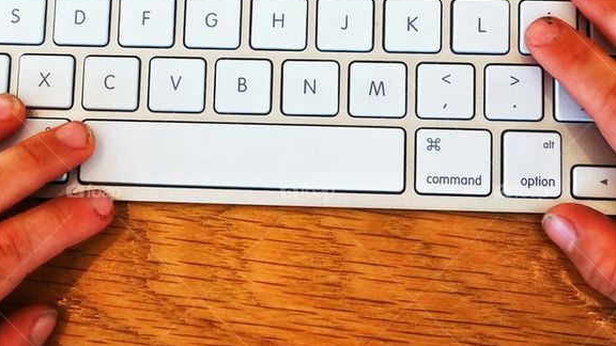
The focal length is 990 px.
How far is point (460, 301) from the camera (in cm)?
28.3
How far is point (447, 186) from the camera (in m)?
0.280
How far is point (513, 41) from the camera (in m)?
0.284
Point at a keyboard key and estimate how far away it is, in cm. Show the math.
Pixel: (247, 156)
Edge pixels: (83, 162), (401, 159)
Size in pixels = sqrt((401 - 83)^2 + (162 - 159)^2) = 318 px
Actual size: about 9.0 cm
Distance = focal length * actual size / size in pixels = 990 * 9.0 / 318 = 28.0 cm
